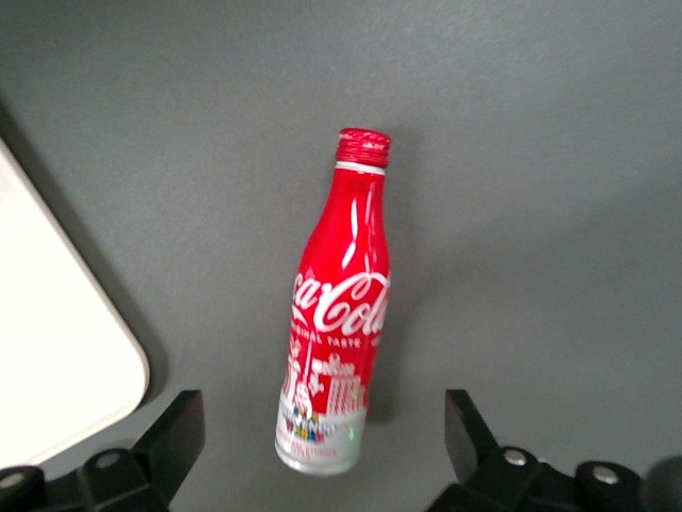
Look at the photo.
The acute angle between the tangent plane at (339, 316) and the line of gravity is 87 degrees.
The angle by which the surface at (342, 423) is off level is 25 degrees.
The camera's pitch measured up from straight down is 10 degrees.
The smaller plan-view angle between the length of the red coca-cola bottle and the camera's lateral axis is 81 degrees.
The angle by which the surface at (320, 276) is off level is 24 degrees.
